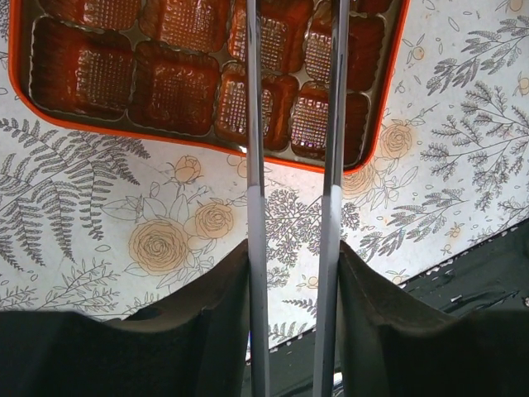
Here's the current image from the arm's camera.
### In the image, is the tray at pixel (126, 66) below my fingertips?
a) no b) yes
a) no

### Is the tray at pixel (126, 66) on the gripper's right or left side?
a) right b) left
b) left

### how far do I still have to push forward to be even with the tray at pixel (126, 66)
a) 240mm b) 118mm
b) 118mm

